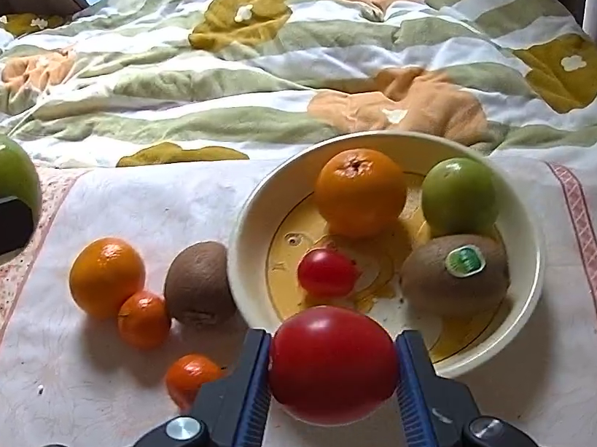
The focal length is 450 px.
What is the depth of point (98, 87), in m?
0.818
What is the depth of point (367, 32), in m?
0.773
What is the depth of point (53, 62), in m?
0.926
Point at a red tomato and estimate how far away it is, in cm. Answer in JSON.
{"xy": [332, 362], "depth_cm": 10.4}
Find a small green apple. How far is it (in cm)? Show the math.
Location: (460, 195)
Opposite edges: (421, 199), (497, 195)
Apparent size = sqrt((497 - 421)^2 + (199 - 195)^2) = 76 px
Physical size: about 4.9 cm
Distance from the camera = focal length * physical size / apparent size = 450 * 4.9 / 76 = 29.0 cm
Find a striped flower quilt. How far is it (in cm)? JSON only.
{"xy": [258, 60], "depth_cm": 81.5}
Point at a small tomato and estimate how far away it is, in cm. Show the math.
Location: (327, 271)
Opposite edges: (302, 258), (350, 290)
Apparent size = sqrt((350 - 302)^2 + (290 - 258)^2) = 58 px
Physical size: about 3.5 cm
Distance from the camera = focal length * physical size / apparent size = 450 * 3.5 / 58 = 27.2 cm
